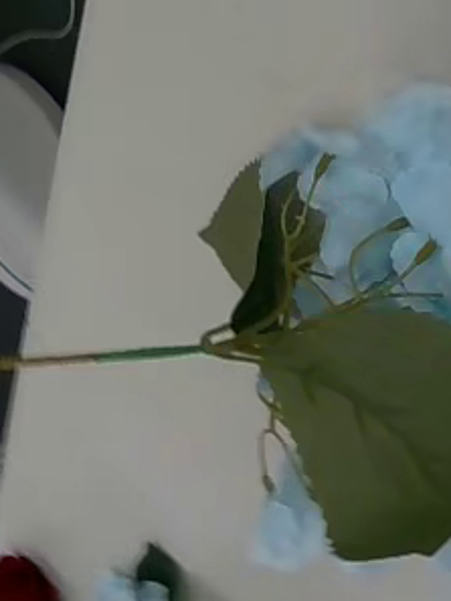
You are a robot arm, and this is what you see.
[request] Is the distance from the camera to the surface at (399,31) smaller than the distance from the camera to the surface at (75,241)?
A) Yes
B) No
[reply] A) Yes
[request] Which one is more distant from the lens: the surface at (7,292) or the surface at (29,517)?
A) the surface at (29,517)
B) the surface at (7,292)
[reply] B) the surface at (7,292)
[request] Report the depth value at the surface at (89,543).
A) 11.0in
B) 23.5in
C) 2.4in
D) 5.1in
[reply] B) 23.5in
